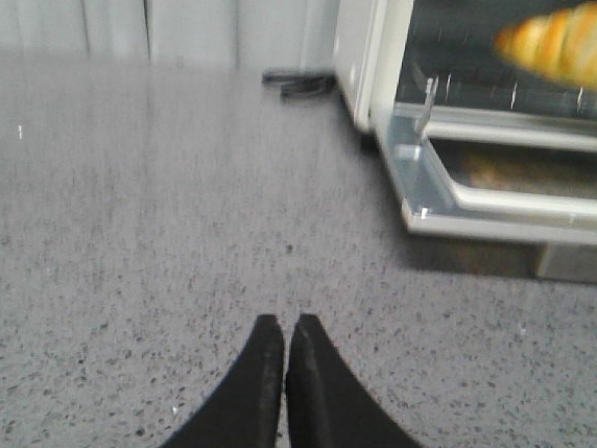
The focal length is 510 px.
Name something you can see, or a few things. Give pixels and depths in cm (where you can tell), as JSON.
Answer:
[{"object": "speckled grey countertop", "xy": [165, 238], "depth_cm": 27.7}, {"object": "dark cord", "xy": [299, 80]}]

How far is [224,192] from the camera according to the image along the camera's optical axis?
33.1 cm

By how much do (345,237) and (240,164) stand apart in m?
0.12

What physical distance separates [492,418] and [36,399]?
163 mm

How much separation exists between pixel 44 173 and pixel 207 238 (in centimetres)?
12.8

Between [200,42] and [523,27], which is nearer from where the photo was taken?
[523,27]

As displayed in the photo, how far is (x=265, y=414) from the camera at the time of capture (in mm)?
75

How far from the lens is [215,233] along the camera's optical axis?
0.938 ft

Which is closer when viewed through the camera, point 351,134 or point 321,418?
point 321,418

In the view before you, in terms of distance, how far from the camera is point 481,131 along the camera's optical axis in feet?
1.20

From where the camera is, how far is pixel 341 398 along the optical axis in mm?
80

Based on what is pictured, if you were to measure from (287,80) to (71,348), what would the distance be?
0.42m

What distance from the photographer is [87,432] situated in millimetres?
172

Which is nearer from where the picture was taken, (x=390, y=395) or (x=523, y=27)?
(x=390, y=395)

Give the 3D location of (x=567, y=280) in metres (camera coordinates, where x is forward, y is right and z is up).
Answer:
(0.275, 0.141, -0.029)

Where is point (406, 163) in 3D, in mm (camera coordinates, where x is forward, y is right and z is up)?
(302, 63, 36)

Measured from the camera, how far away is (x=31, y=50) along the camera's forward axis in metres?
0.60

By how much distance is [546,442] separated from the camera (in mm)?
187
